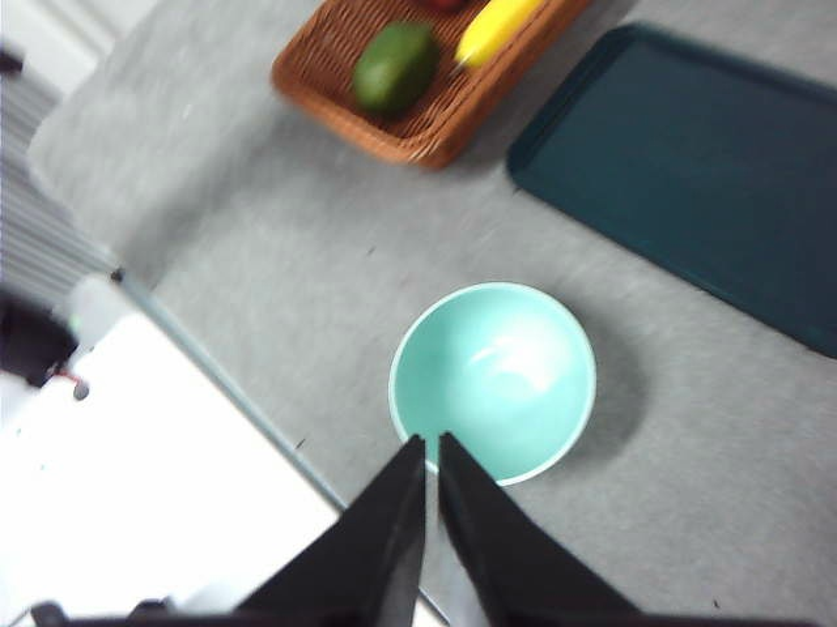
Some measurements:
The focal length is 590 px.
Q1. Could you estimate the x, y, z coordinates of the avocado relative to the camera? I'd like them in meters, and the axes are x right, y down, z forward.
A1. (-0.026, -0.197, 0.473)

